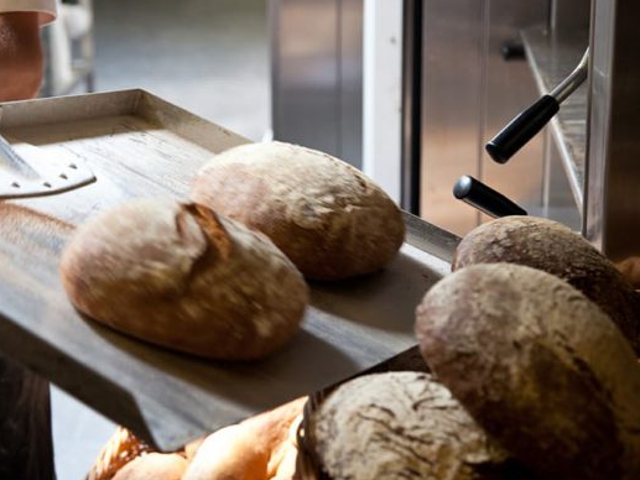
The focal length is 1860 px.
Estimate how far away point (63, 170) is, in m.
2.095
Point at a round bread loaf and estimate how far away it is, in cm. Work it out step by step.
Position in the image: (183, 281)
Edge pixels: (67, 249), (302, 311)
Span in the image = sqrt((302 - 67)^2 + (311 - 249)^2) = 243 px
Actual span: about 23.3 cm
Distance = focal length * actual span / span in the image = 1860 * 23.3 / 243 = 178.3 cm
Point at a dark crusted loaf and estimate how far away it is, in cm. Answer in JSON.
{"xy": [425, 467], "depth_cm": 164.7}
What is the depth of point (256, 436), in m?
2.265
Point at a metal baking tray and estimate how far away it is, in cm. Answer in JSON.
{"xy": [29, 245], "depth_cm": 190.1}
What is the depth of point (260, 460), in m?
2.227
